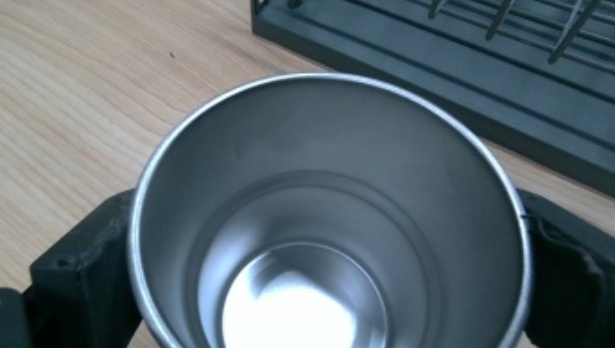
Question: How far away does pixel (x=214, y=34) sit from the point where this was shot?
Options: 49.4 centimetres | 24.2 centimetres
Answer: 24.2 centimetres

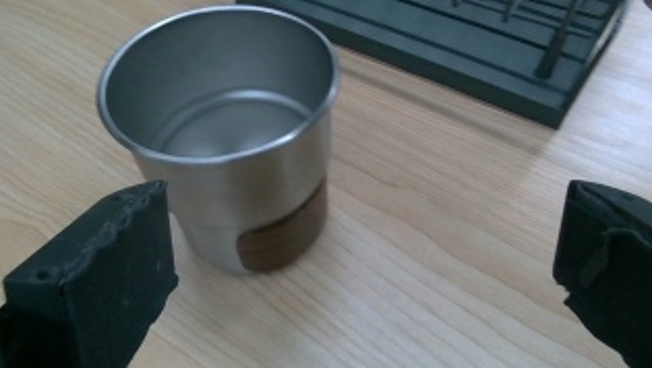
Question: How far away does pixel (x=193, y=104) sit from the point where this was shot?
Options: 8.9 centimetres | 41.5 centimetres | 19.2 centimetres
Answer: 19.2 centimetres

